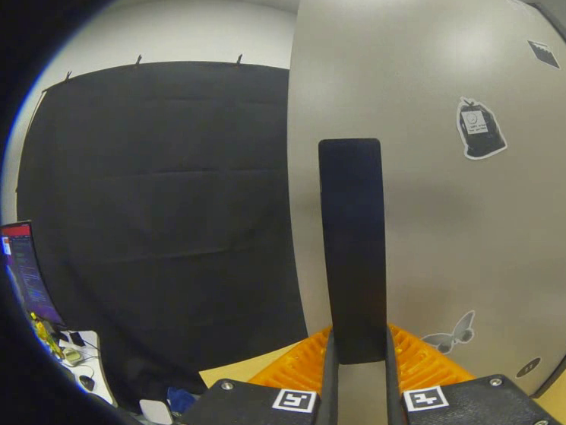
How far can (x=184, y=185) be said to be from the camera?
893 millimetres

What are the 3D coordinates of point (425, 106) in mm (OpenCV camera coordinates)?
(80, -77, 120)

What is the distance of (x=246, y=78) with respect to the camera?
985 millimetres

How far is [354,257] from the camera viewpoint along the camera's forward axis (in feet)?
0.351

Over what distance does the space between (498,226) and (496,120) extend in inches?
3.19

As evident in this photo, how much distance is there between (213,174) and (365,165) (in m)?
0.911

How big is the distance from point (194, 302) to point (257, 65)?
1.187m

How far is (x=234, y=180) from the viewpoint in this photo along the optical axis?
981 mm

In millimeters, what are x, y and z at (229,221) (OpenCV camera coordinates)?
(-212, 38, 967)

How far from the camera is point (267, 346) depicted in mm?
964

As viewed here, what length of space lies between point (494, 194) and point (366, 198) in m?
0.087

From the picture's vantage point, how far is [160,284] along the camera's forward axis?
32.53 inches

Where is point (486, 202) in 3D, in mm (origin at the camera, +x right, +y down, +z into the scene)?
(117, -8, 110)

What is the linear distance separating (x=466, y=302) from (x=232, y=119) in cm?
105.2

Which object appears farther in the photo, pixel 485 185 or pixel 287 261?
pixel 287 261

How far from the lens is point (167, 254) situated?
0.850m

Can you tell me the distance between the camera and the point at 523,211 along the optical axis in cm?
10.0

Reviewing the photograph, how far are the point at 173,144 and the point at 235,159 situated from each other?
26.9cm

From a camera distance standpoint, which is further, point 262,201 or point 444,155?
point 262,201

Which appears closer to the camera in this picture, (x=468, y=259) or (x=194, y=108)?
(x=468, y=259)

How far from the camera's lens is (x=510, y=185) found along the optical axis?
4.06 inches
